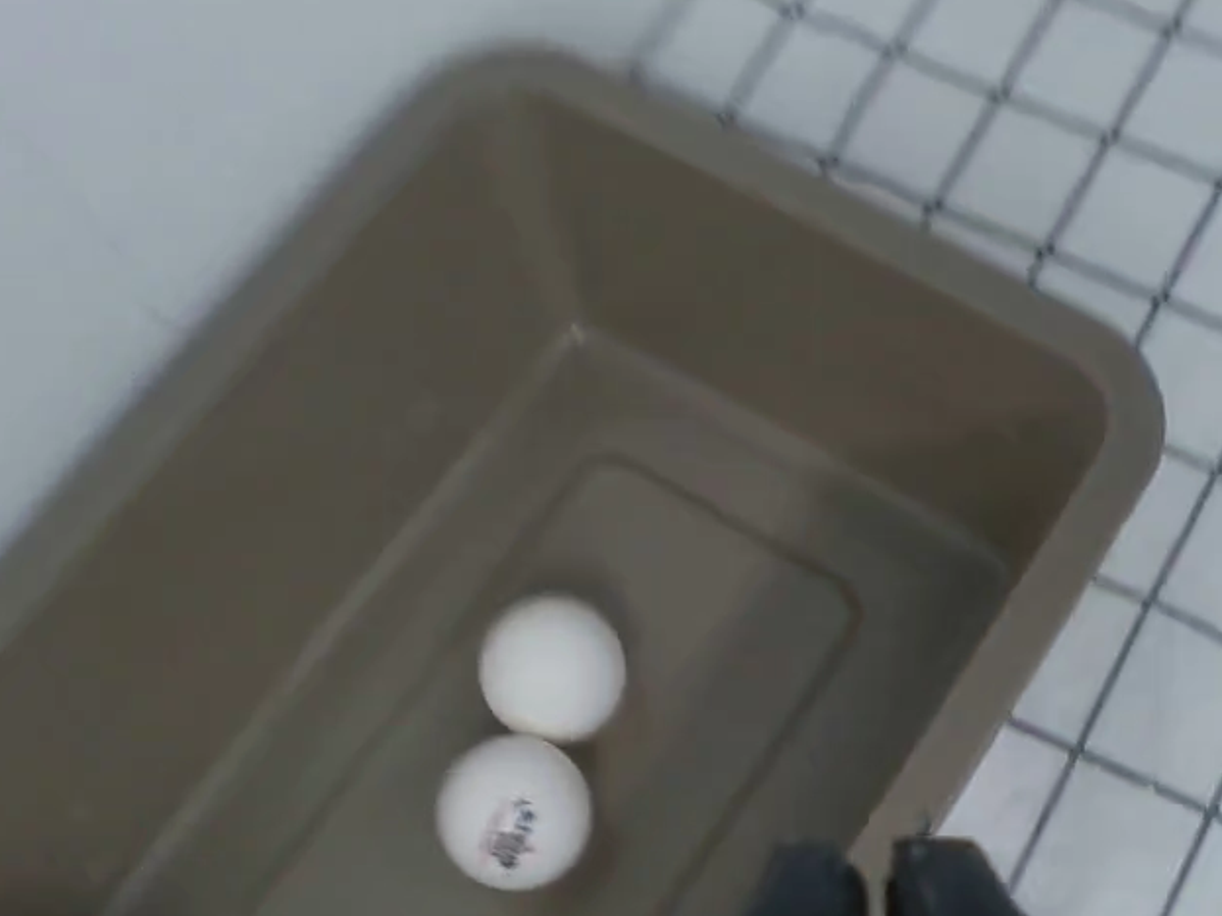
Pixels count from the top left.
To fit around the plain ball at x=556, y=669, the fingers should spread 3.8 centimetres.
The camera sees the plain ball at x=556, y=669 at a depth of 46.8 centimetres.
